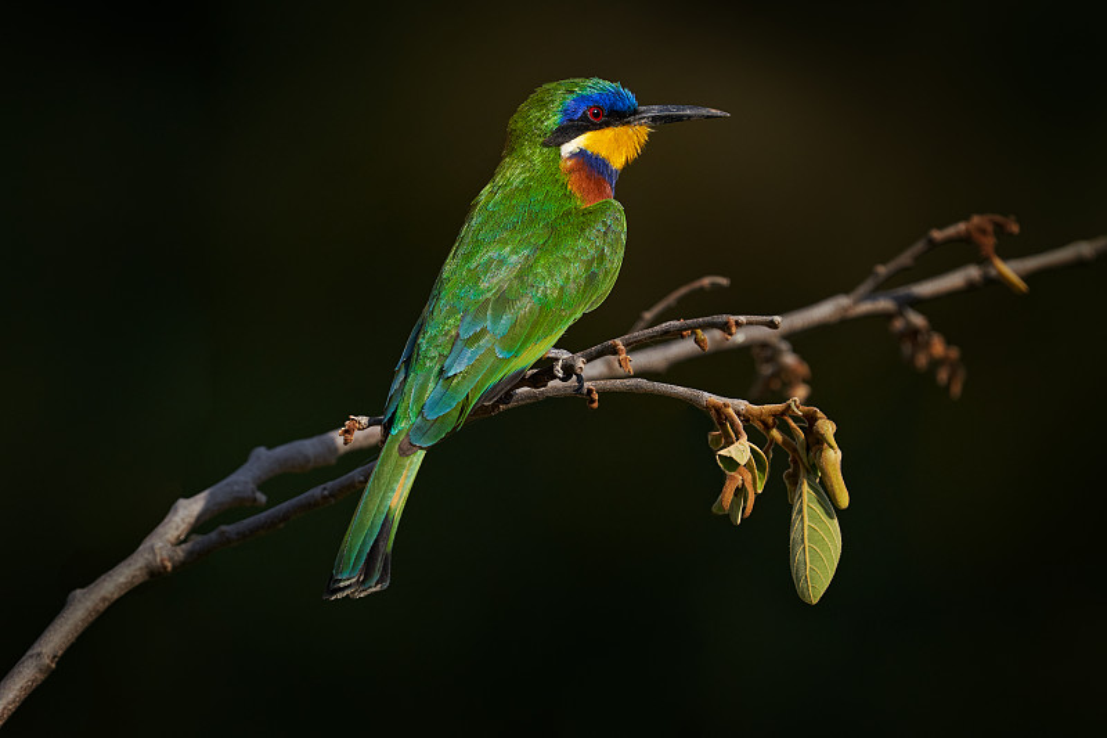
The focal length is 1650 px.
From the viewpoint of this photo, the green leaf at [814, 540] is 46.4 centimetres away.
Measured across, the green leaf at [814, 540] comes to 1.4 centimetres.
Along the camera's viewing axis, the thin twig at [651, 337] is 47.0 centimetres out.
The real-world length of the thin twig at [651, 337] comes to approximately 7.6 centimetres.
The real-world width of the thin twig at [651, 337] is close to 0.4 centimetres.
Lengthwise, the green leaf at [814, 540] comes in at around 3.5 centimetres.
